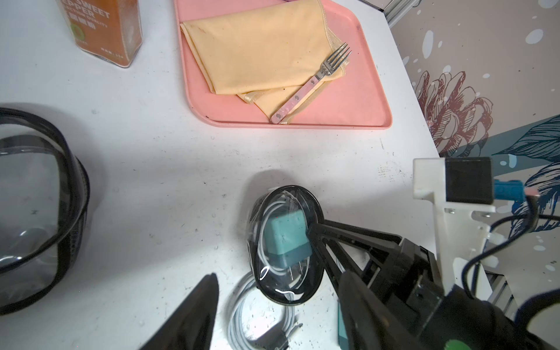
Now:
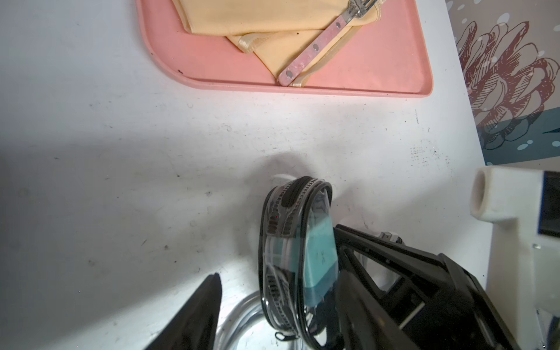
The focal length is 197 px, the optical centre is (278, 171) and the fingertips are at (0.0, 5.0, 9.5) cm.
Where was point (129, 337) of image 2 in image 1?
[171, 288]
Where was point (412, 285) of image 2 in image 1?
[372, 257]
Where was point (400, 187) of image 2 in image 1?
[370, 197]
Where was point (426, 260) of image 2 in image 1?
[383, 237]
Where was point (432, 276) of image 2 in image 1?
[384, 246]
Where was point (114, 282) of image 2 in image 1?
[164, 250]
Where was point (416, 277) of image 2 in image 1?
[373, 249]
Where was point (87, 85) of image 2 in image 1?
[152, 126]
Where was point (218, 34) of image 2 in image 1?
[231, 93]
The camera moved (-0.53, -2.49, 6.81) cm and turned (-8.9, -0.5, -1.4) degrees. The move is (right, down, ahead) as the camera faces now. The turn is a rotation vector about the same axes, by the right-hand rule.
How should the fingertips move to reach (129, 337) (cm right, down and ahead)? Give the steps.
In image 1: (171, 288)
Lens distortion: small
Corrected for the turn = (171, 288) rotated by (8.9, 0.5, 1.4) degrees = (179, 247)
Disparity in y = 247 - 337 = -90 px
Pixels from centre = 247 - 171 = 76 px
Depth = (focal length * move down - pixels from centre * move ahead) / disparity = (197 * (-2.49) - 76 * 6.81) / (-90) = (-490.53 - 517.56) / (-90) = -1008.09 / (-90) = 11.2 cm
Right of the camera ~ -8.5 cm
Down from the camera ~ 8.9 cm
From the fingertips = (right, down, depth) - fingertips = (-8.5, 8.9, 11.2) - (0.0, 5.0, 9.5) = (-8.5, 3.9, 1.7) cm
Would closing now pinch that exact spot? no
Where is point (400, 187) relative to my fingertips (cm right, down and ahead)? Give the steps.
In image 1: (370, 197)
Lens distortion: small
Corrected for the turn = (370, 197) rotated by (8.9, 0.5, 1.4) degrees = (371, 169)
Disparity in x = 371 - 400 = -29 px
Pixels from centre = 371 - 278 = 93 px
Depth = (focal length * move right - pixels from centre * move ahead) / disparity = (197 * (-0.53) - 93 * 6.81) / (-29) = (-104.41 - 633.33) / (-29) = -737.74 / (-29) = 25.4 cm
Right of the camera = (x - centre x) * depth / focal length = (400 - 278) * 25.4 / 197 = 15.7 cm
Down from the camera = (y - centre y) * depth / focal length = (187 - 171) * 25.4 / 197 = 2.1 cm
From the fingertips = (right, down, depth) - fingertips = (15.7, 2.1, 25.4) - (0.0, 5.0, 9.5) = (15.7, -2.9, 15.9) cm
Would closing now pinch that exact spot? no
